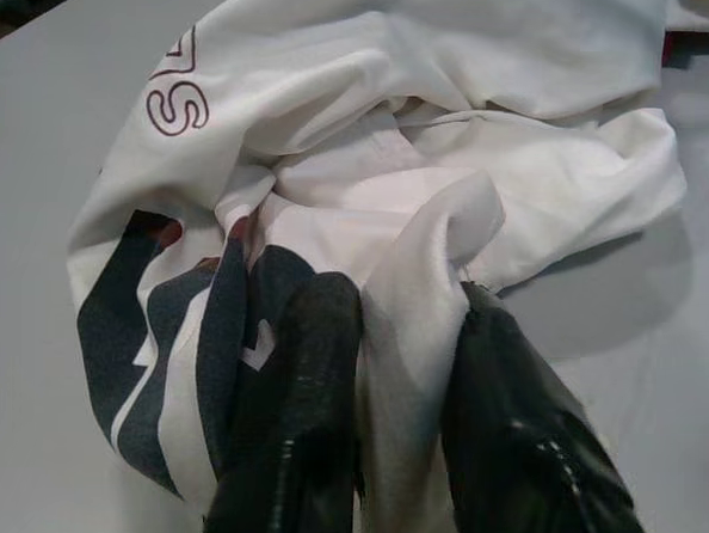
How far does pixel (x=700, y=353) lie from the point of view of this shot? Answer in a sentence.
It's 5.7 in away.
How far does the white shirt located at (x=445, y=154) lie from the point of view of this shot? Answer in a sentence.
It's 7.1 in away.
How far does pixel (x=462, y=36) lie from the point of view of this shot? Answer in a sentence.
It's 6.4 in away.
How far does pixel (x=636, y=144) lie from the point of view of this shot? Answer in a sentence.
It's 6.8 in away.
